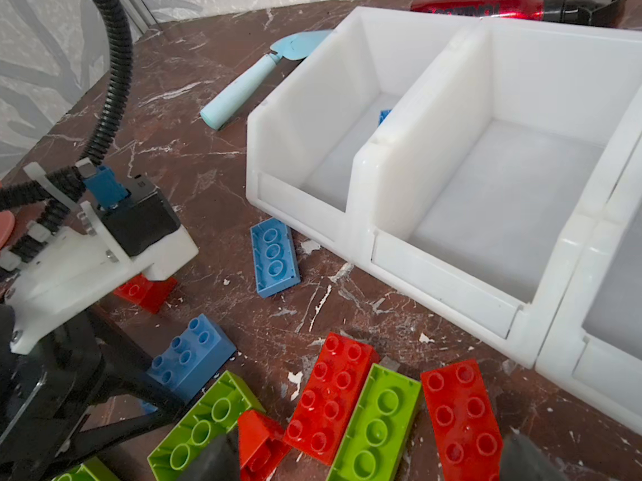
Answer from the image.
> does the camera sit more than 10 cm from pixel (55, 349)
Yes.
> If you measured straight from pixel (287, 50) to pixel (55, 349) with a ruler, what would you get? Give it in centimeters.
~36.9 cm.
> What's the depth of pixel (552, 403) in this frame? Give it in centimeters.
~18.9 cm.
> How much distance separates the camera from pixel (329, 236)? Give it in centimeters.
~26.3 cm.
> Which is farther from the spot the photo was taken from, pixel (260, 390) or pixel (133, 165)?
Pixel (133, 165).
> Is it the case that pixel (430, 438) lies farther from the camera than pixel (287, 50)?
No.
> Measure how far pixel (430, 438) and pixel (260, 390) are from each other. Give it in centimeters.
~11.5 cm.
